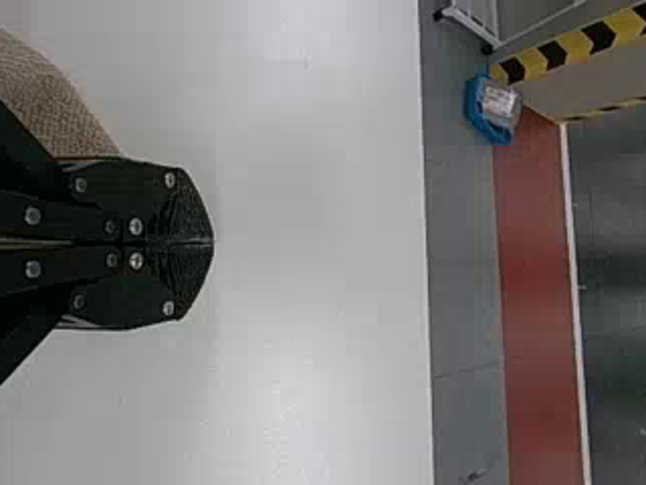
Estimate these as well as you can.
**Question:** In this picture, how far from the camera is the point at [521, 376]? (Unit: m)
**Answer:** 1.99

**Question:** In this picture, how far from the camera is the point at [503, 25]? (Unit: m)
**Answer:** 1.97

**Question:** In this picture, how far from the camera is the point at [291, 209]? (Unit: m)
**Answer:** 0.27

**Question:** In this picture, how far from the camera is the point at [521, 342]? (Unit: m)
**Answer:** 2.02

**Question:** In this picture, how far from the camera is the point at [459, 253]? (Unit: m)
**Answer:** 1.75

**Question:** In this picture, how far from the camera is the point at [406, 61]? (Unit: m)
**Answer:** 0.36

